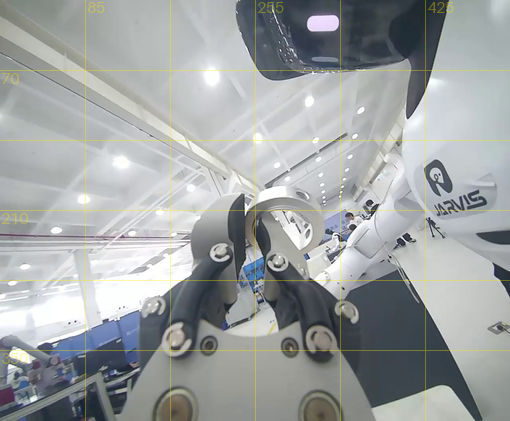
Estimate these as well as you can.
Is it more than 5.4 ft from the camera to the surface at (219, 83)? yes
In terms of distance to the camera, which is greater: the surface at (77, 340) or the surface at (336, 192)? the surface at (336, 192)
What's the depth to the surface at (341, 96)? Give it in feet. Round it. about 18 ft
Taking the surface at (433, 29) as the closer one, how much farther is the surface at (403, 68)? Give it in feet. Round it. about 16 ft
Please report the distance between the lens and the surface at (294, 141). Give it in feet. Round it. about 22 ft
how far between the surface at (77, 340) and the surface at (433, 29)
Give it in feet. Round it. about 22 ft
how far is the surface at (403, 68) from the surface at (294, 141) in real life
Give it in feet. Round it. about 12 ft
